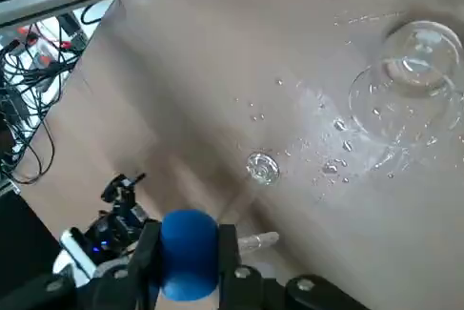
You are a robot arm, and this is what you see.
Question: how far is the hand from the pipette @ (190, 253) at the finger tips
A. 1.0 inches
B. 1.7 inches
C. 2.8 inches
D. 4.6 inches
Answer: A

